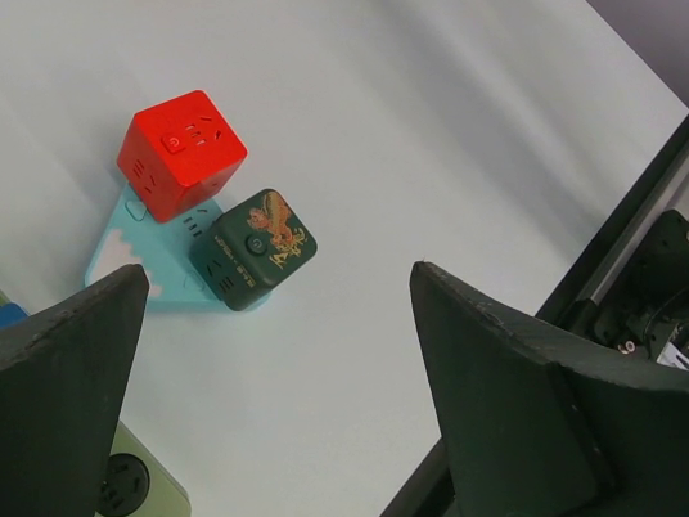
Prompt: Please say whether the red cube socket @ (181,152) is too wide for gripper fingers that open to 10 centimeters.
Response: No.

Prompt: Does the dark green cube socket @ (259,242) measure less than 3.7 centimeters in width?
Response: No.

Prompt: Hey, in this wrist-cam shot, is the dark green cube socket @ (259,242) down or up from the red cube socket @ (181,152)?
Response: down

